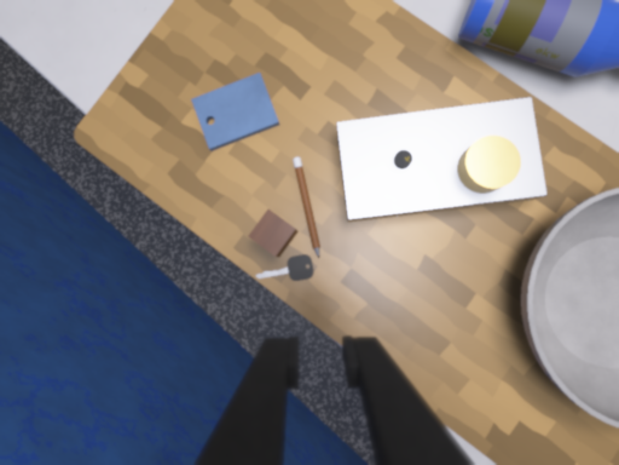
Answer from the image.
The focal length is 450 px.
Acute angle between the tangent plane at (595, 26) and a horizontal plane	16 degrees
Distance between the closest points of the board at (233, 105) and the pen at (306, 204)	40 millimeters
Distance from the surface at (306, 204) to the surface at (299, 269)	67 millimeters
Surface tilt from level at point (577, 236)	38 degrees
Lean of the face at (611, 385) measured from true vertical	48 degrees
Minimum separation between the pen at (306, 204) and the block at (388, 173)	32 millimeters
